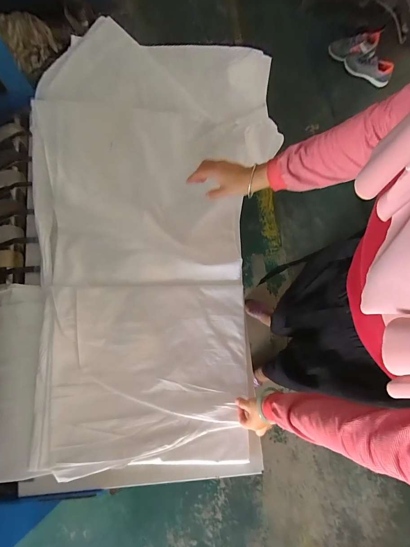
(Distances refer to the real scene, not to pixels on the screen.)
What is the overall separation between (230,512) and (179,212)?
1268mm

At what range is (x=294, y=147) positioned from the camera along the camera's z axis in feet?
1.62

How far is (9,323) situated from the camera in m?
0.58

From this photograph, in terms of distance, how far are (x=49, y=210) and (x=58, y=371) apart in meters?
0.38

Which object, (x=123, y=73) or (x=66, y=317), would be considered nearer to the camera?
(x=66, y=317)

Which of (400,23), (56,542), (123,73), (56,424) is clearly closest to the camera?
(56,424)

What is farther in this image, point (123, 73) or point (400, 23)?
point (400, 23)

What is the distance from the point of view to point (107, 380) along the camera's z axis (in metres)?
0.57

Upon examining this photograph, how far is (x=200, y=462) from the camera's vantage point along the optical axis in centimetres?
54.2

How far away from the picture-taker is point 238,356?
0.62m

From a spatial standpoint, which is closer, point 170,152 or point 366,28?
point 170,152

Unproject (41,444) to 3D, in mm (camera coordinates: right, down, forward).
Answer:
(-351, 367, 500)

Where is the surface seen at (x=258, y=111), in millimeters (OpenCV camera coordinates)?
(141, -425, 828)

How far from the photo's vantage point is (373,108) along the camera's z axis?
16.95 inches

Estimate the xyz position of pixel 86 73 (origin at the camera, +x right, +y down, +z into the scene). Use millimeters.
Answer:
(-261, -421, 653)

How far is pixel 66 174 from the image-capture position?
0.66 m

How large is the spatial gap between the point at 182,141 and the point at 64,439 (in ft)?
2.38

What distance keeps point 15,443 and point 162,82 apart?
887 millimetres

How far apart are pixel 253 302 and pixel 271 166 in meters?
0.86

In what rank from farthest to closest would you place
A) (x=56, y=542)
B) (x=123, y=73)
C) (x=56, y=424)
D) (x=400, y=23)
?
(x=400, y=23)
(x=56, y=542)
(x=123, y=73)
(x=56, y=424)

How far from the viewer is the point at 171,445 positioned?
540 mm

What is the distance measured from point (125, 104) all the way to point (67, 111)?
0.13m

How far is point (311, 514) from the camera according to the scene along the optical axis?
1.02m
